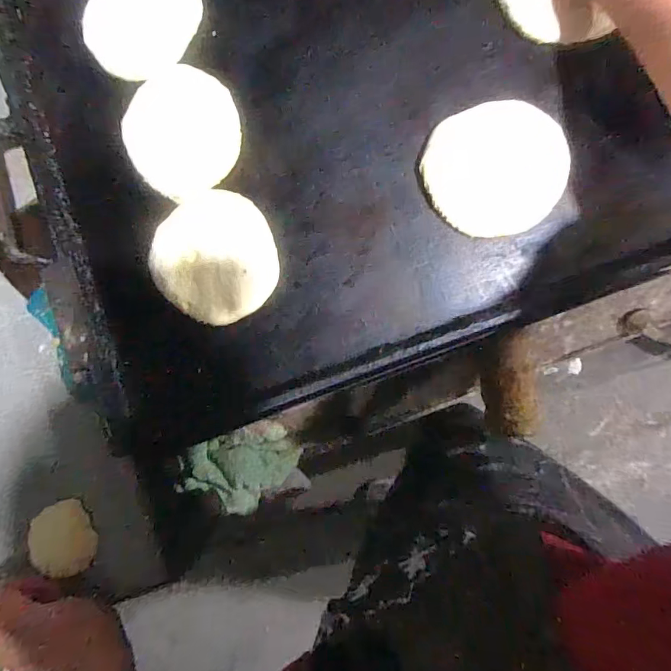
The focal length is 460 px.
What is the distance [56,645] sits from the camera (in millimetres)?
408

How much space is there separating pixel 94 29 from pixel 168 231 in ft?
0.711

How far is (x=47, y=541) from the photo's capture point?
0.425 metres

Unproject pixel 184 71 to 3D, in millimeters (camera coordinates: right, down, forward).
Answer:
(-155, -264, 411)

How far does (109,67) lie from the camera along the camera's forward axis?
15.35 inches

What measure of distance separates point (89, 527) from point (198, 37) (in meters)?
0.484

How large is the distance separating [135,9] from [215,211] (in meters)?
0.218

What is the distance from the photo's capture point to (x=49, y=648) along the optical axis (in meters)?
0.406

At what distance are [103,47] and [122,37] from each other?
21 millimetres

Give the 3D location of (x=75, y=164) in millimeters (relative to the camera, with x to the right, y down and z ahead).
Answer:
(-258, -168, 410)

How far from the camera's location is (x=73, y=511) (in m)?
0.438

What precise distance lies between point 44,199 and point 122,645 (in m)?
0.392

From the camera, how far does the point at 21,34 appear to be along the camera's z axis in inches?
15.05

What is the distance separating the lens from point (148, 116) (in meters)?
0.398

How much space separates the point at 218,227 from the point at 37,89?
0.221 m

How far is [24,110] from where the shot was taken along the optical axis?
38.9 centimetres

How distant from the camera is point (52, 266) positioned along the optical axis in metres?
0.387

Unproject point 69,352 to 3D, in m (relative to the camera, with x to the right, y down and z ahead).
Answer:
(-0.234, 0.010, 0.388)
